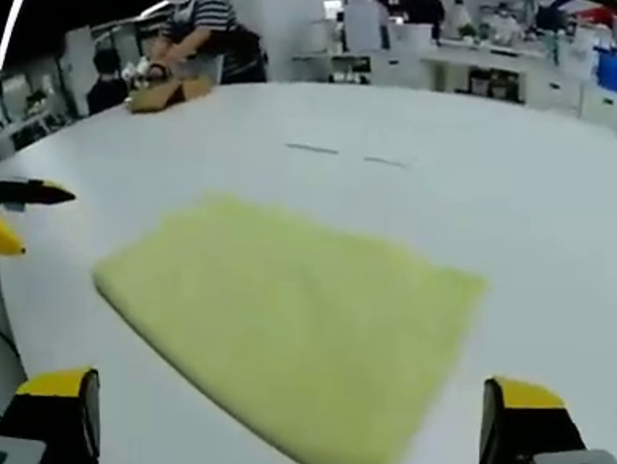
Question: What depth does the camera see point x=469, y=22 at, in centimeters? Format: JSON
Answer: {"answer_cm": 415.5}

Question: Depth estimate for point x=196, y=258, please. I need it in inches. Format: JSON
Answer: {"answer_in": 13.9}

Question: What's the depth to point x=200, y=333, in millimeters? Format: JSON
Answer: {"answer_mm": 271}

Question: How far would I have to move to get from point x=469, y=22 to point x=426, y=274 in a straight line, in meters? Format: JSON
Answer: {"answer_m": 5.681}

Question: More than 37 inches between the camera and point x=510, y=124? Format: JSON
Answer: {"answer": false}

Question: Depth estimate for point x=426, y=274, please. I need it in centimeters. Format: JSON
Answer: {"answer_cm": 29.9}

